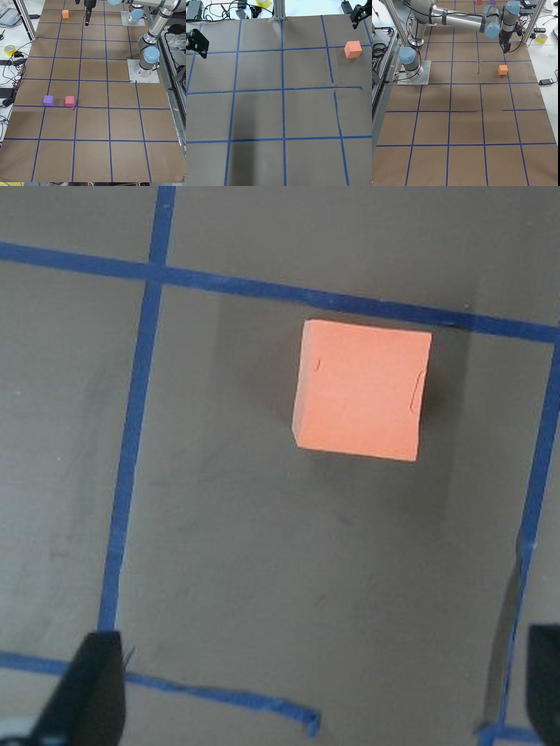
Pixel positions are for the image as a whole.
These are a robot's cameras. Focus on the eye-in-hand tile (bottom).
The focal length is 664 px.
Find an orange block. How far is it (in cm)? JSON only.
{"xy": [363, 389], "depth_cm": 31.8}
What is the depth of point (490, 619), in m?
0.392
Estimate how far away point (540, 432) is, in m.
0.381
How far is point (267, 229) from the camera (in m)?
0.367
